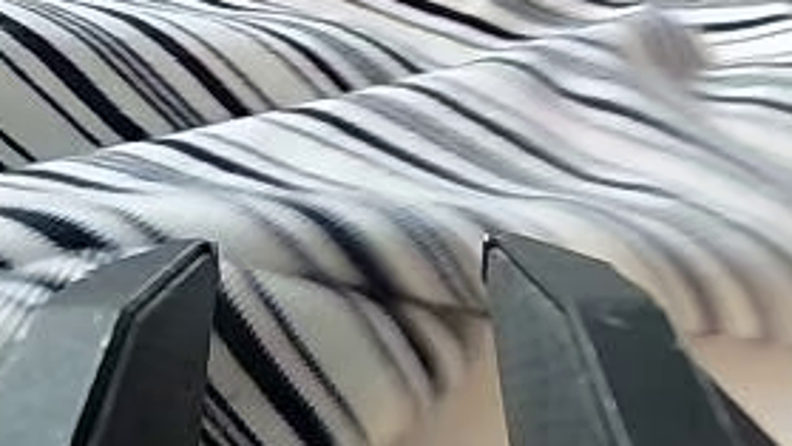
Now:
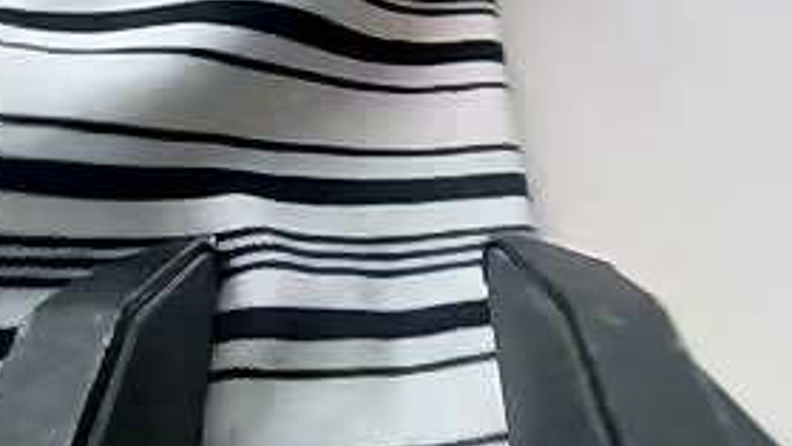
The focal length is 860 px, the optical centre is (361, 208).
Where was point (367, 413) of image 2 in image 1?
out of view
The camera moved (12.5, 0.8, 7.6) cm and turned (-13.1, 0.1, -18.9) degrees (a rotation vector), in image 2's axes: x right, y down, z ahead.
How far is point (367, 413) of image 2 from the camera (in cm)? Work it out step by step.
In image 1: out of view, so can't triangulate
Estimated depth: about 9.8 cm
